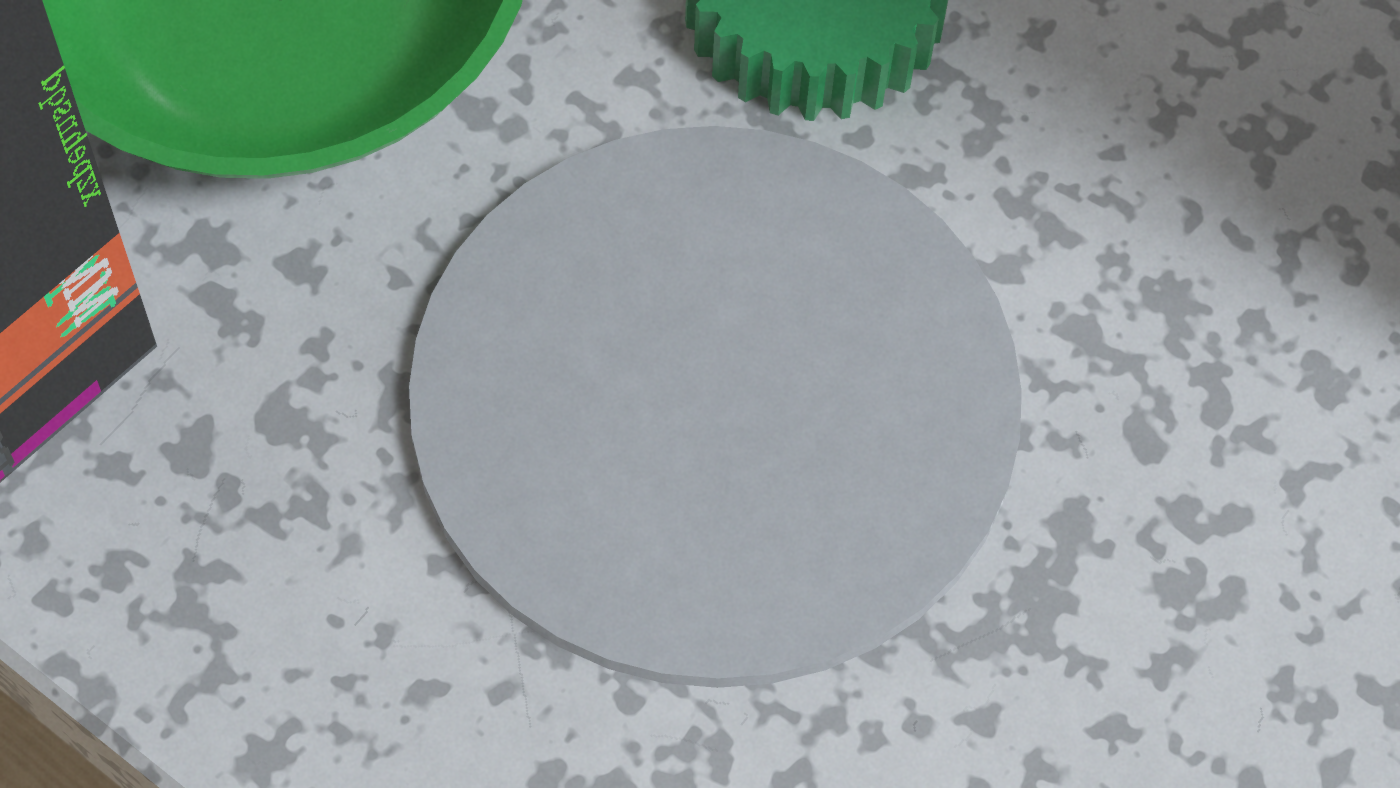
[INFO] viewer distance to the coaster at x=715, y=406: 43cm
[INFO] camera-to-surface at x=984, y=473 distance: 42cm
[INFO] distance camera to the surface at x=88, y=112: 42cm
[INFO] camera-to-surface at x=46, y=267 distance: 39cm
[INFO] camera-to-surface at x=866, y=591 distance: 41cm
